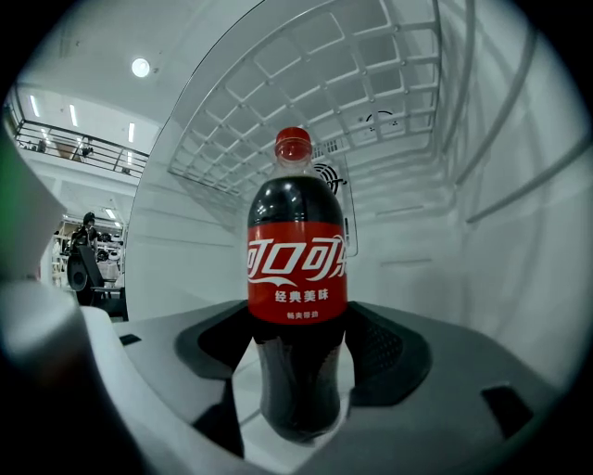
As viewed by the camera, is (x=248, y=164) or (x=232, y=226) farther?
(x=232, y=226)

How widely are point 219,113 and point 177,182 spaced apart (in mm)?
146

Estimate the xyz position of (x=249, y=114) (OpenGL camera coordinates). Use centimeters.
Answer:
(-5.1, 12.7, -11.9)

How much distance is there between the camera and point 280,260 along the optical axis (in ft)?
0.257

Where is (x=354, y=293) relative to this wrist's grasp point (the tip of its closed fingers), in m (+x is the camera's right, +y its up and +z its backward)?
(0.089, -0.033, -0.076)

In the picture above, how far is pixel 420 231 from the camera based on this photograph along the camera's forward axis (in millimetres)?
143

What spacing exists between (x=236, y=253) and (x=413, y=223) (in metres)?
0.309

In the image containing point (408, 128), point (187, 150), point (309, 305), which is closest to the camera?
point (309, 305)

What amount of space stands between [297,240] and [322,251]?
1.6 centimetres

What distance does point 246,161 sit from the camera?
7.71 inches

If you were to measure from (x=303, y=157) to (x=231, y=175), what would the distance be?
0.174 meters

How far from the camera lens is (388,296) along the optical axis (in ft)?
0.516

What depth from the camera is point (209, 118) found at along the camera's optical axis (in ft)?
0.375

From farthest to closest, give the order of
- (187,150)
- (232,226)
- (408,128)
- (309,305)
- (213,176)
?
(232,226), (213,176), (187,150), (408,128), (309,305)

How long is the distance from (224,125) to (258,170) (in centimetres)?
9.6

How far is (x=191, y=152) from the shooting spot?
0.525ft

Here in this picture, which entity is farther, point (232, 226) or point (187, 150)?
point (232, 226)

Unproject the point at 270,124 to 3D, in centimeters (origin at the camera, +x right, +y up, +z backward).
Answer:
(-3.1, 12.5, -13.5)

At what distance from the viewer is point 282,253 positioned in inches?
3.09

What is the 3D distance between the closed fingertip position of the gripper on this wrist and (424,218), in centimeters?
18.6

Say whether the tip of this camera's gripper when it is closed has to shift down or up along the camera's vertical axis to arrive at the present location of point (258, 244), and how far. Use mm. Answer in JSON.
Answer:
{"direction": "up", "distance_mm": 46}

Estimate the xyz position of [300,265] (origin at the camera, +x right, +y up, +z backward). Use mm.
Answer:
(2, -18, -76)

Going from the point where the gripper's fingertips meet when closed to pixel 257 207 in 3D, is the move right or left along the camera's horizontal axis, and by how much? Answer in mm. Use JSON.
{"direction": "left", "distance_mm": 21}

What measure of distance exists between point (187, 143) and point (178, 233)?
0.166 meters

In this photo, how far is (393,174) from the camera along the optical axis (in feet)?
0.537

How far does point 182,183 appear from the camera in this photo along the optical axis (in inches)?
7.56

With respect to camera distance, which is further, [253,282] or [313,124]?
[313,124]
